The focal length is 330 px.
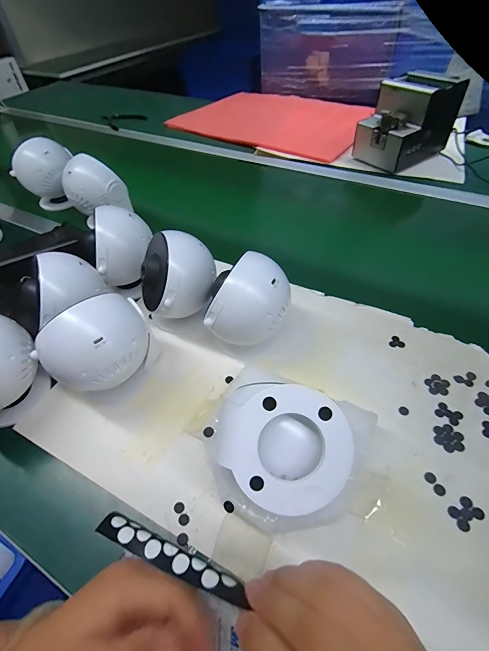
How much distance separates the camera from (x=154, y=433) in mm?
355

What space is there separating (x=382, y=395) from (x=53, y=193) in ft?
2.298

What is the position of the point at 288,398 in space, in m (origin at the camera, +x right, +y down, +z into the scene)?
(0.031, 0.052, 0.230)

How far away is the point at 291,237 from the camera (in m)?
1.224

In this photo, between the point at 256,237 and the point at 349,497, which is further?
the point at 256,237

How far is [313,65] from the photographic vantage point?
38.72 inches

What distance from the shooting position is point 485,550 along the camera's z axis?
27.3cm

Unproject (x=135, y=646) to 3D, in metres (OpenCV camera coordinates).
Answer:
(-0.054, 0.159, 0.161)

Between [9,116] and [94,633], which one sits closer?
[94,633]

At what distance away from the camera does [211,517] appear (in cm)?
29.8

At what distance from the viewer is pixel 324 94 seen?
1.038 metres

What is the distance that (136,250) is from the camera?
43.6cm

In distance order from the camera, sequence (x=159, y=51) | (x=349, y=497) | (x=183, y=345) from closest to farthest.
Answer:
(x=349, y=497) < (x=183, y=345) < (x=159, y=51)

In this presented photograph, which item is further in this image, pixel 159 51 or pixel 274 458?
pixel 159 51

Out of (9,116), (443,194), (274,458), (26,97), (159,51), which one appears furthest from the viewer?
(159,51)

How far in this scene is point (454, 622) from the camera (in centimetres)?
25.2

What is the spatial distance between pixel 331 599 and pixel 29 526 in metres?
0.295

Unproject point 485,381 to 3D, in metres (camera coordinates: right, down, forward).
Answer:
(0.275, 0.064, 0.372)

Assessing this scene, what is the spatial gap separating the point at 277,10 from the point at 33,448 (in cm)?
125.0

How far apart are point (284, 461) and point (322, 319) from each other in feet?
0.779

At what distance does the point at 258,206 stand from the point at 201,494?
1114mm

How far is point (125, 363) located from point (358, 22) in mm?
1093

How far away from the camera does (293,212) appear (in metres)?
1.193
